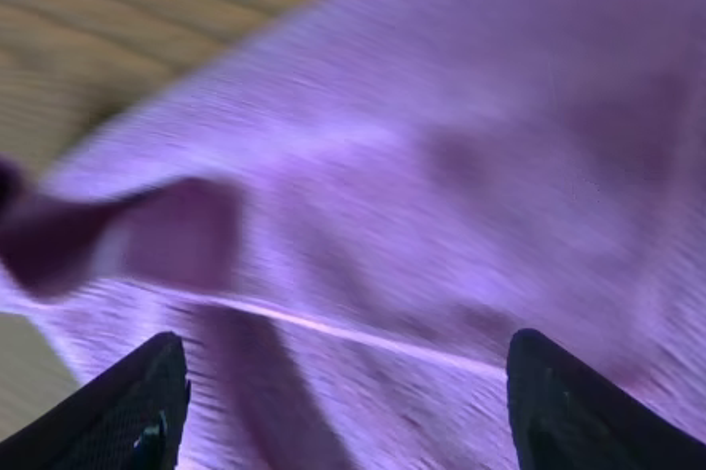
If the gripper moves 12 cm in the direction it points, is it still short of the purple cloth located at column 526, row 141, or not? no
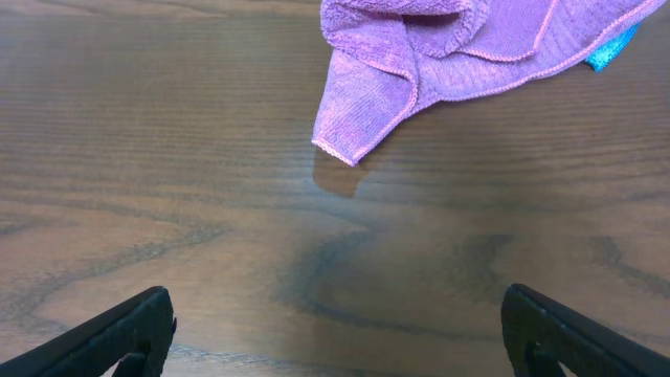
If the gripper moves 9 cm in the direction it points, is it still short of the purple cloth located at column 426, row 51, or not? yes
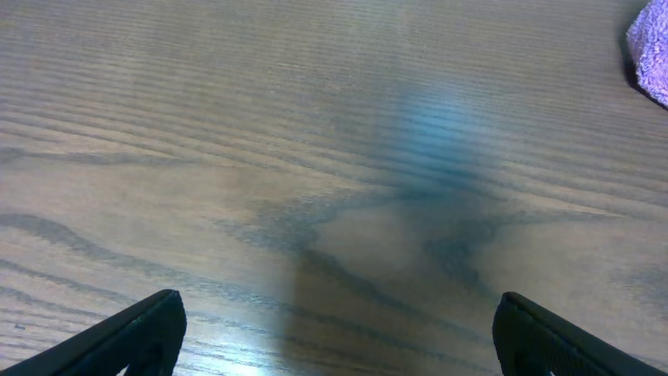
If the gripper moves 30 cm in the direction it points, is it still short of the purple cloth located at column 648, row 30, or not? no
